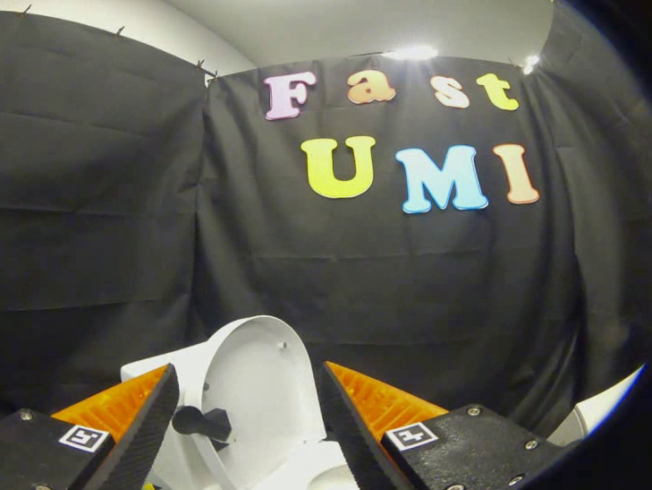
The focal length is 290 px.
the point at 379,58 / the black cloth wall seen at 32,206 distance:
1.791 meters.
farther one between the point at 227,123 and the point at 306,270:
The point at 227,123.
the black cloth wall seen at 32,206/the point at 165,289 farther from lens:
The point at 165,289.
